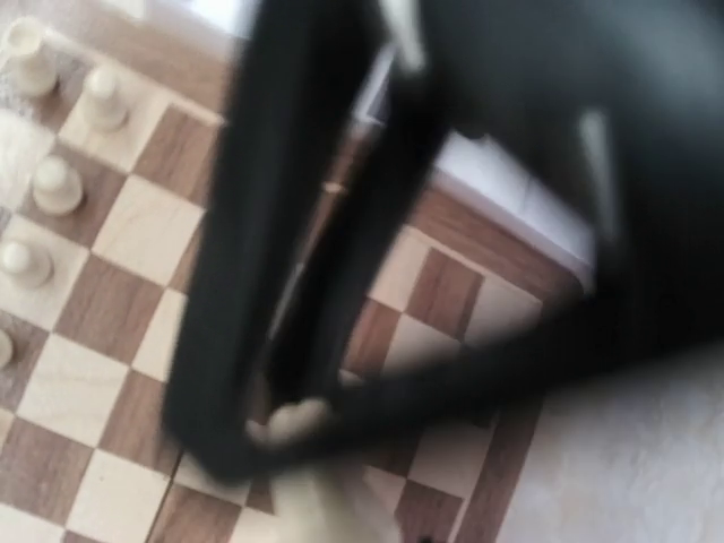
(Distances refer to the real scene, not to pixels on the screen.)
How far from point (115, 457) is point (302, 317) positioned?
0.131 meters

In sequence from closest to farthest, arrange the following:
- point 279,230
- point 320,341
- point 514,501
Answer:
1. point 279,230
2. point 320,341
3. point 514,501

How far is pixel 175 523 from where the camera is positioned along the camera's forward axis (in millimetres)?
192

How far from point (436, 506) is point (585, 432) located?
111 mm

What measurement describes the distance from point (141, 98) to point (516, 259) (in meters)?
0.170

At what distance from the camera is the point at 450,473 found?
0.235 m

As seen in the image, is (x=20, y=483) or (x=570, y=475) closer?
(x=20, y=483)

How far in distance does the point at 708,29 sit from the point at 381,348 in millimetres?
200

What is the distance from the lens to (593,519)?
29.3 centimetres

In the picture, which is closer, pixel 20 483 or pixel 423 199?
pixel 20 483

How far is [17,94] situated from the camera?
0.595 ft

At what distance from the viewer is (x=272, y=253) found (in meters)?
0.062

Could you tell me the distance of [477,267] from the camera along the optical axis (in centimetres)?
24.6

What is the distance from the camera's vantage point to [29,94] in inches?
7.16

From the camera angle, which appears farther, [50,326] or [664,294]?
[50,326]

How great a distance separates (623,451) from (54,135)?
0.322 m

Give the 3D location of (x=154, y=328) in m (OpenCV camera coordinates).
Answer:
(-0.071, 0.020, 0.195)

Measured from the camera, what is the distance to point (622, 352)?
0.043m

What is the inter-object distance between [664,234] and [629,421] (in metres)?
0.314

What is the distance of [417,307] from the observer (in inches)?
9.20

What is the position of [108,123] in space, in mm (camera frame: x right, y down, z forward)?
(-86, -51, 188)

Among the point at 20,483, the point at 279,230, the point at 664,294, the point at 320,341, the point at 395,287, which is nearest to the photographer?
the point at 664,294

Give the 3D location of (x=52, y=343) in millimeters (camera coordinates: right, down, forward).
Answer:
(-103, 24, 182)
